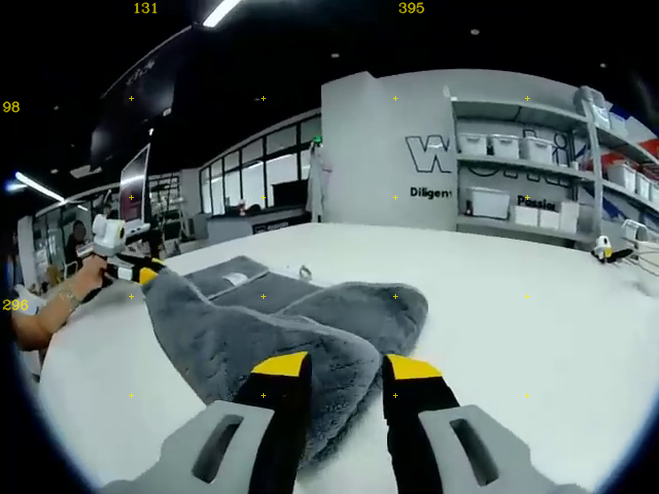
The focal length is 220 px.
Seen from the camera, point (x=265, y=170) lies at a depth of 4.21m.
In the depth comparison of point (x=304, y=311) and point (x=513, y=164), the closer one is point (x=304, y=311).
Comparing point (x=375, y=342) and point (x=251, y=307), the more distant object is point (x=251, y=307).
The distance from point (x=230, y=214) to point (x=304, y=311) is 2.57m.
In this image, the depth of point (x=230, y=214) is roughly 2.39m.
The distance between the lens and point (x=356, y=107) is 2.35m.
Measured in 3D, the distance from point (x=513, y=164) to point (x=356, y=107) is 2.00m.
